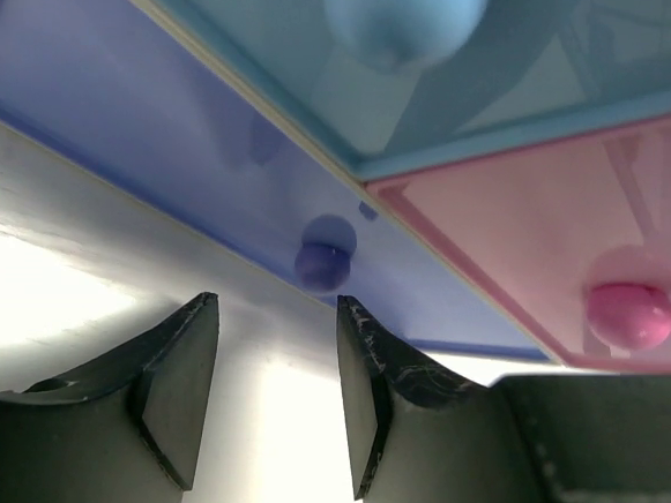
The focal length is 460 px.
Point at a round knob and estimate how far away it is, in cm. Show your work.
Pixel: (628, 316)
Edge pixels: (628, 284), (628, 348)
Apparent size = 348 - 284 = 64 px
Actual size ~ 1.9 cm
Depth = focal length * actual size / apparent size = 460 * 1.9 / 64 = 13.7 cm
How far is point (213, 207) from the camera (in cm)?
15.2
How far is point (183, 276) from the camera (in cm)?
16.3
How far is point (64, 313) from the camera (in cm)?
13.5
